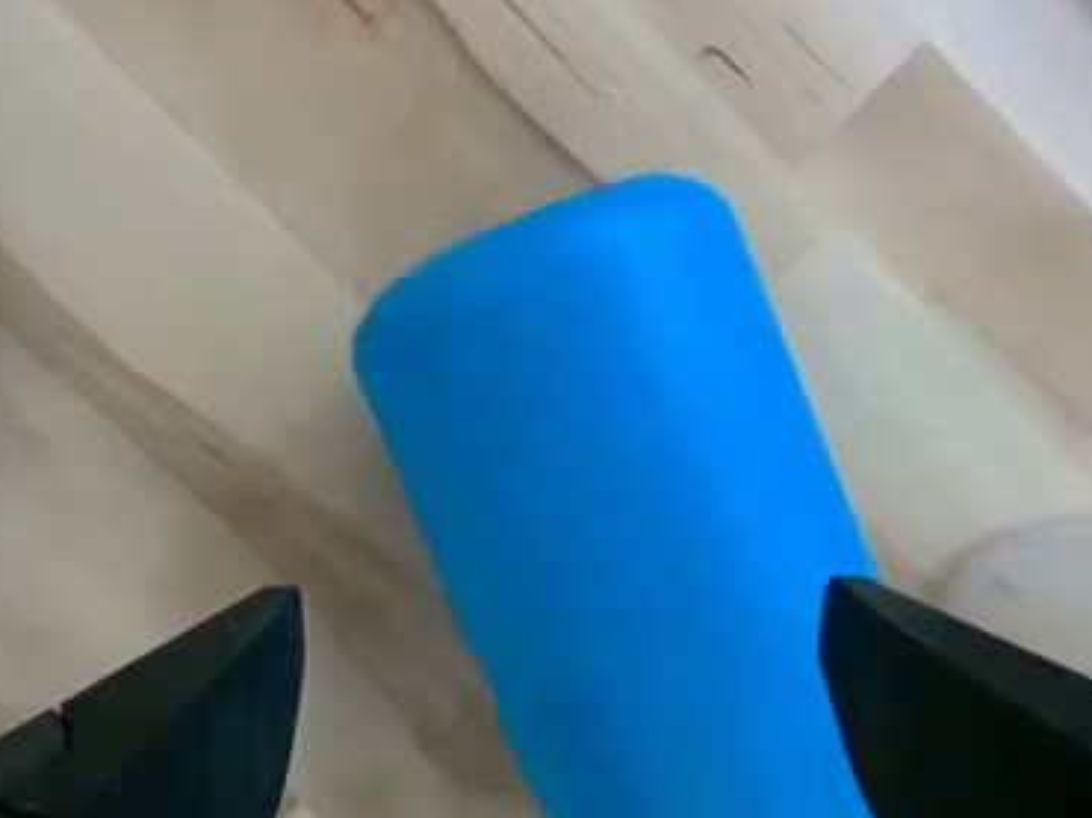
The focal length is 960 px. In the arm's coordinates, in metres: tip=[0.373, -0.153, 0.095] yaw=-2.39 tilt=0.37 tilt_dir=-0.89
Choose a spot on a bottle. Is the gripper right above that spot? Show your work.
Bottle: pixel (633, 571)
Spot straight below the gripper: (554, 590)
Error right in the picture ~ 0.012 m
Error up in the picture ~ 0.004 m
Picture right, in the arm's axes = (cos(yaw), sin(yaw)) = (cos(-2.39), sin(-2.39)) = (-0.731, -0.683)
Picture up, in the arm's axes = (-sin(yaw), cos(yaw)) = (0.683, -0.731)
Move = error right * picture right + error up * picture up = 0.012 * (-0.731, -0.683) + 0.004 * (0.683, -0.731) = (-0.006, -0.011) m
Target = tip + move = (0.373, -0.153) + (-0.006, -0.011) = (0.367, -0.164) m
Length of the move = sqrt((-0.006)**2 + (-0.011)**2) = 0.013 m
Lined up (within 0.02 m)? 0.013 < 0.02, so yes
